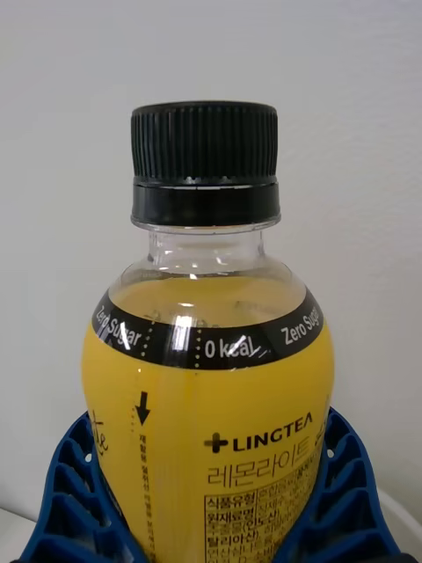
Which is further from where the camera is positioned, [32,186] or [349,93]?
[32,186]

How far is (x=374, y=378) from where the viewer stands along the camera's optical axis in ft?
0.697

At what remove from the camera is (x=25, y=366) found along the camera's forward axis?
37.7 centimetres

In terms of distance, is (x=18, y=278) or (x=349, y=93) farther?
(x=18, y=278)

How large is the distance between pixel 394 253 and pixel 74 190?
0.216m

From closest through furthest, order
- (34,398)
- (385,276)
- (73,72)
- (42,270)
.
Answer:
(385,276) → (73,72) → (42,270) → (34,398)

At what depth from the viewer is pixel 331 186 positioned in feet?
0.594

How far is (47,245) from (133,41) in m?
0.167

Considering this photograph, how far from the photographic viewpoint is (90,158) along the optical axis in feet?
0.776

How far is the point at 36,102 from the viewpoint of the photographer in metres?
0.240

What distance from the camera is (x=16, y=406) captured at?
16.76 inches

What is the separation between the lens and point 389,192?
0.171m

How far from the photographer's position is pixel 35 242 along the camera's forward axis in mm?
291

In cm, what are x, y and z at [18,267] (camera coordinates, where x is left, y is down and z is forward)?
(17.6, -1.3, 31.4)

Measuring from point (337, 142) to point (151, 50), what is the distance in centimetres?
11.7

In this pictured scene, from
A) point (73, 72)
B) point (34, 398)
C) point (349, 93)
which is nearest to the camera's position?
point (349, 93)

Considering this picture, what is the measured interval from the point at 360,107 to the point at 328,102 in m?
0.015

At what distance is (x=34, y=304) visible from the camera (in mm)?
325

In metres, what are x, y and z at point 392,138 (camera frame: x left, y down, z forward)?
(-0.087, -0.069, 0.163)

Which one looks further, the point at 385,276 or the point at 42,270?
the point at 42,270

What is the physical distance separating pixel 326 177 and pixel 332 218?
0.073ft

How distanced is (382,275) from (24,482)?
1.891ft

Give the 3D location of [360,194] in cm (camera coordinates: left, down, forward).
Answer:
(-7.8, -4.5, 17.7)
